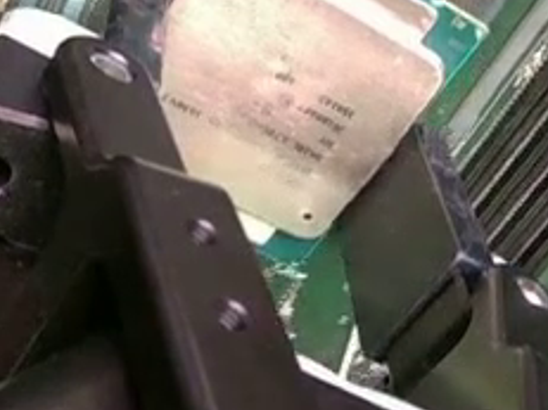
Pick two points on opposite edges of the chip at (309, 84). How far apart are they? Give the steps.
Physical span: about 4.3 cm
Opposite edges: (171, 0), (400, 140)
Apparent span = sqrt((400 - 171)^2 + (140 - 0)^2) = 268 px
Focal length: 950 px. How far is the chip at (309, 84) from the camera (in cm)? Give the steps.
Depth = focal length * physical span / apparent span = 950 * 4.3 / 268 = 15.2 cm
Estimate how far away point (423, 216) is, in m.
0.143
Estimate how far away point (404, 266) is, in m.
0.142
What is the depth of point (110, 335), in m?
0.086
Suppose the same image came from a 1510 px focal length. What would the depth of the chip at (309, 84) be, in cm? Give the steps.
Depth = focal length * physical span / apparent span = 1510 * 4.3 / 268 = 24.2 cm
